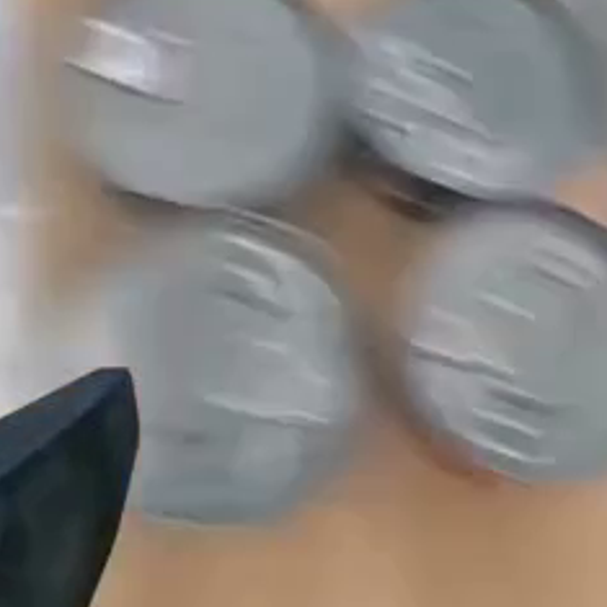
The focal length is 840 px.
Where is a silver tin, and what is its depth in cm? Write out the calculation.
Pixel: (535, 362)
Endpoints: (538, 202), (538, 481)
Apparent span = 481 - 202 = 279 px
Real span ≈ 8.3 cm
Distance from the camera = focal length · real span / apparent span = 840 · 8.3 / 279 = 25.0 cm
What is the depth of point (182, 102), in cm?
24.6
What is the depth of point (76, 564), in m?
0.089
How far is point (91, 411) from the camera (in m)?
0.090
